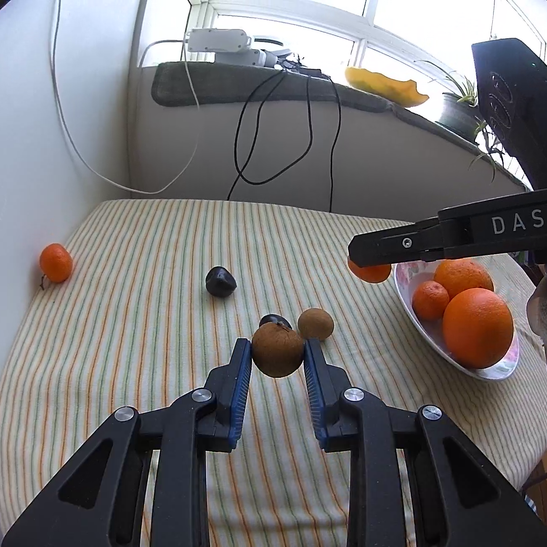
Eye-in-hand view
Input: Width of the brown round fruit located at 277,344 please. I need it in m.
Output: 0.023
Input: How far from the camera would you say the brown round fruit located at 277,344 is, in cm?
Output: 11.3
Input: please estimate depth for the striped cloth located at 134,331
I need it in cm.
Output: 17.3
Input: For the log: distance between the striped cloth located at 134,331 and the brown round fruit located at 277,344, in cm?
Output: 12.5
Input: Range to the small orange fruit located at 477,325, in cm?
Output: 15.0
